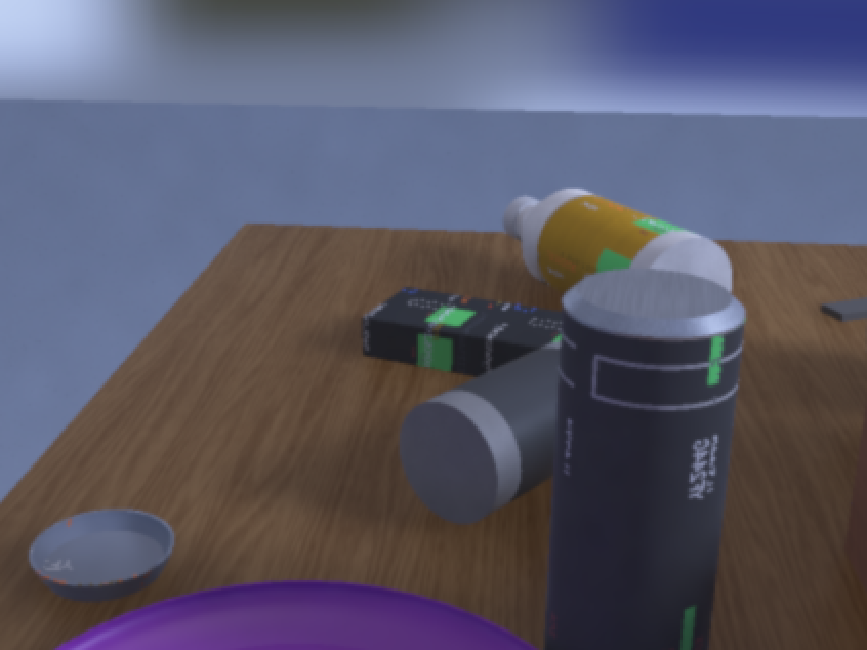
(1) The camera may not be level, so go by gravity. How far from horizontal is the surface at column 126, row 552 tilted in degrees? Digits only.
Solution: 0
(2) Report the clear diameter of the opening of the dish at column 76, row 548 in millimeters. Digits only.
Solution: 52
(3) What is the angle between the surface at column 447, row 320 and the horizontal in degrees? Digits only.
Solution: 1
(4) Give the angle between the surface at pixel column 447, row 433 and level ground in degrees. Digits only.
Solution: 90
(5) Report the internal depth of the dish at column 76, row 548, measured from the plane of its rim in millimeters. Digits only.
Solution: 7
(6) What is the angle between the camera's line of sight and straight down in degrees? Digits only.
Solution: 69
